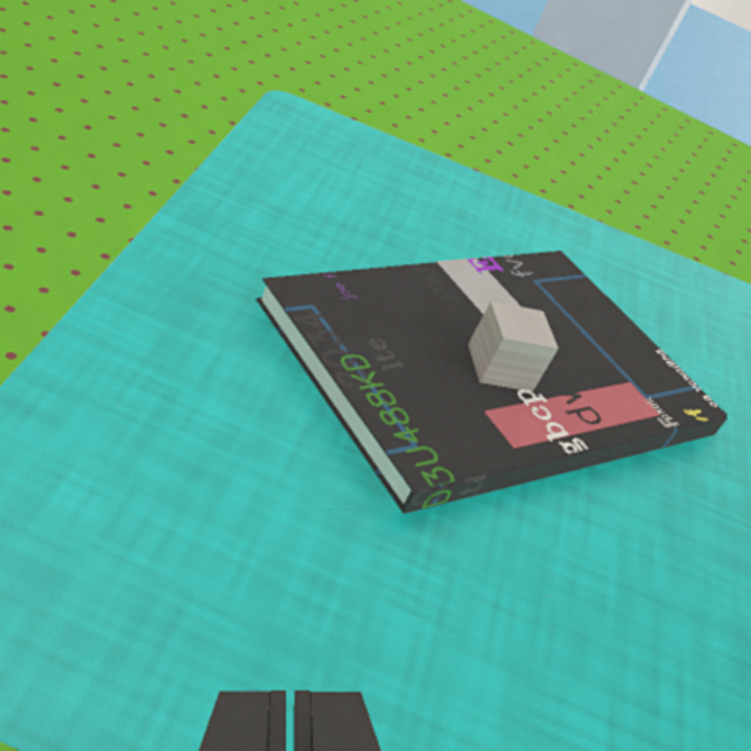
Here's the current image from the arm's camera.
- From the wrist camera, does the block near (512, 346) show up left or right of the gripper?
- Right.
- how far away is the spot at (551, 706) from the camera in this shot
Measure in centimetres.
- About 30.5 centimeters.
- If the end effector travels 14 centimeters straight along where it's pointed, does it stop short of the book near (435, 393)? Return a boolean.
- True
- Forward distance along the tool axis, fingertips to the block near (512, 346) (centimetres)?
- About 26.4 centimeters.
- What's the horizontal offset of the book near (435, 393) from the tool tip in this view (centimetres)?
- Right 5.5 centimeters.
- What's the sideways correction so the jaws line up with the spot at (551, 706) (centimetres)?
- Right 7.9 centimeters.
